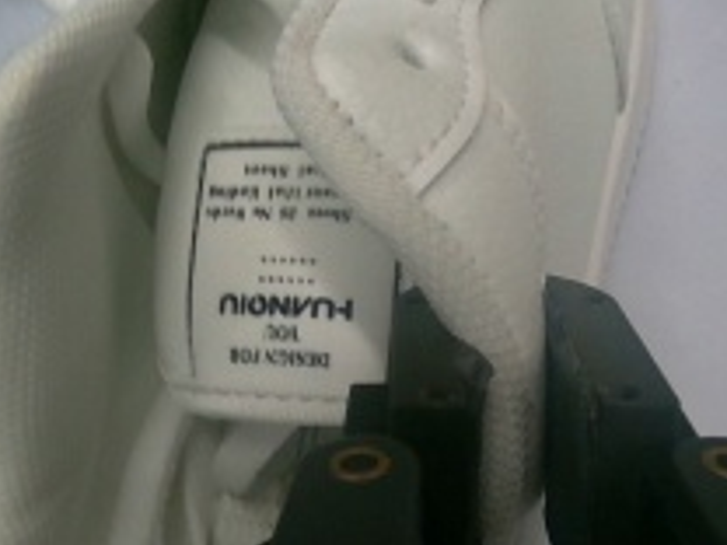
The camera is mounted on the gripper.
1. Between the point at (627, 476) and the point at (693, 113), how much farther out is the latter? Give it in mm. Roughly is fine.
108 millimetres.
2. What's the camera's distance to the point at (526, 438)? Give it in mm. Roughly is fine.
The camera is 88 millimetres from the point at (526, 438).
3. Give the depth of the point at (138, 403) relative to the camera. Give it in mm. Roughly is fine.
124 millimetres, roughly.
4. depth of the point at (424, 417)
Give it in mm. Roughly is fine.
76 millimetres or so.
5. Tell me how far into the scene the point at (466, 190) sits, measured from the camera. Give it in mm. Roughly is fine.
Its depth is about 85 millimetres.
